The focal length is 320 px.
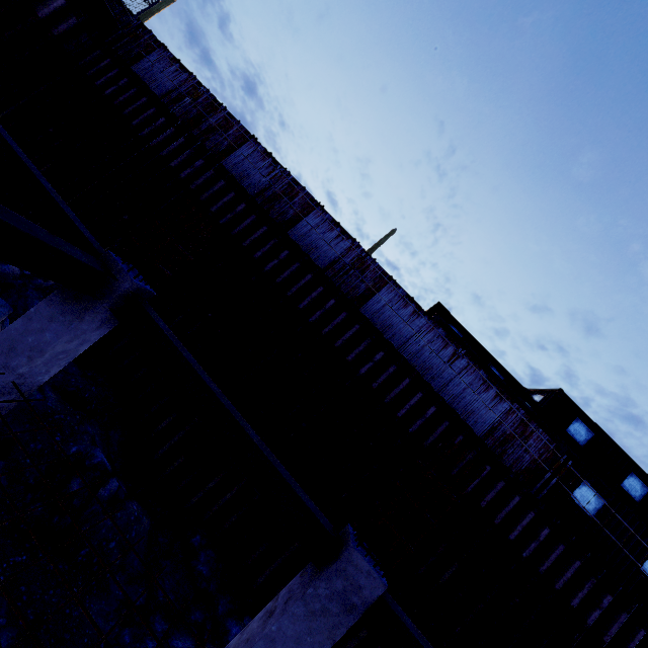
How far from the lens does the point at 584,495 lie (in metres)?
10.6

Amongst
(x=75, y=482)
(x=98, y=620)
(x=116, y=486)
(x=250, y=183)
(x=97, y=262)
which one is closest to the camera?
(x=97, y=262)

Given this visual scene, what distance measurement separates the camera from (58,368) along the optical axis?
4742 mm

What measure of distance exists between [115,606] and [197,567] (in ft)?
6.62

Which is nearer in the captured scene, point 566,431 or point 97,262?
point 97,262

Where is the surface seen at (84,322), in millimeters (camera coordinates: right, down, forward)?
(-3236, -21, 4379)

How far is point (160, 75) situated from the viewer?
1352cm

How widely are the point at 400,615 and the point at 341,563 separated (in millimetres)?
1007

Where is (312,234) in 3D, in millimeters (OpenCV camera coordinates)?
(-441, -3390, 12258)

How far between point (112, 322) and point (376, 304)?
860cm

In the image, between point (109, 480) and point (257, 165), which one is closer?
point (109, 480)

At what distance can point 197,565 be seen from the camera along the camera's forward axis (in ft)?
24.2

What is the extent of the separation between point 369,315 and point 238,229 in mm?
5277

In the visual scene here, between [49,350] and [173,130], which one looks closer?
[49,350]

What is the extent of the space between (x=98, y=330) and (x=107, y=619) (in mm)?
4810

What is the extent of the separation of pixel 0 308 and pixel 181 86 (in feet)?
39.6

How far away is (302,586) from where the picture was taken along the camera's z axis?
3.95 meters

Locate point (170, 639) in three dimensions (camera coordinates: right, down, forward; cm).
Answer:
(-274, 563, 578)

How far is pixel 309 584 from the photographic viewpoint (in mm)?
3855

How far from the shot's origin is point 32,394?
604 cm

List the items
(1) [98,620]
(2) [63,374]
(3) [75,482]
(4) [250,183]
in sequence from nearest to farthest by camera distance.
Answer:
(1) [98,620]
(3) [75,482]
(2) [63,374]
(4) [250,183]

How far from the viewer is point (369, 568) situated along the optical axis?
12.5 feet

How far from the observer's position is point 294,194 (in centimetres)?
1256
